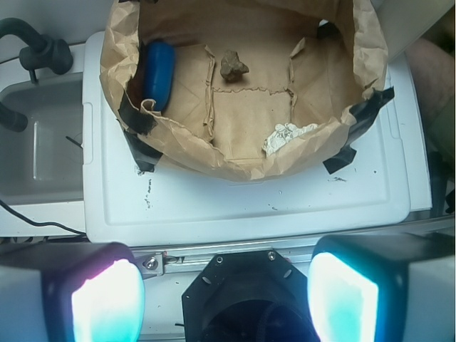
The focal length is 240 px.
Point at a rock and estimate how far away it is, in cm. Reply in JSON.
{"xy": [233, 65], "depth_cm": 29.0}
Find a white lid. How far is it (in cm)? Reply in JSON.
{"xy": [242, 206], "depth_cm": 29.7}
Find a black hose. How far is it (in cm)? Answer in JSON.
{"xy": [39, 50], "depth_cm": 29.8}
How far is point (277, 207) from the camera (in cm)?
29.6
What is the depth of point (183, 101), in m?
0.303
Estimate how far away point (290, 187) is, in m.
0.297
